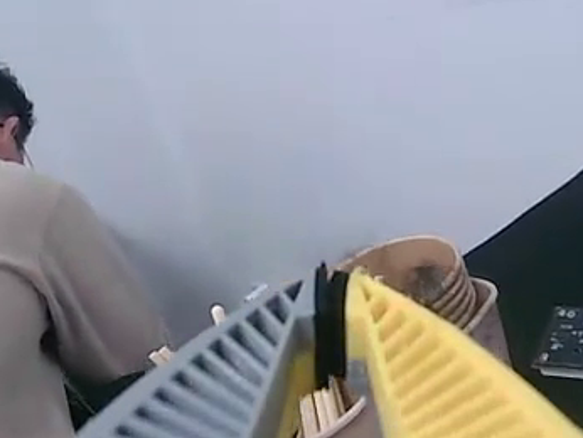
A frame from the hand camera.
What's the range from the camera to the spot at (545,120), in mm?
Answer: I'd say 873 millimetres.
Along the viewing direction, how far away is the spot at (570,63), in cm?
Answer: It's 81.6 centimetres away.
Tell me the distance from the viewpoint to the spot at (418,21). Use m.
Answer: Approximately 0.936 metres.
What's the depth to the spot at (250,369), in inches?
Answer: Somewhere near 4.2 inches.
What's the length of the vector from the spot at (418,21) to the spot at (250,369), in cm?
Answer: Close to 88.7 centimetres.
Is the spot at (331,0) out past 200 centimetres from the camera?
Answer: No.
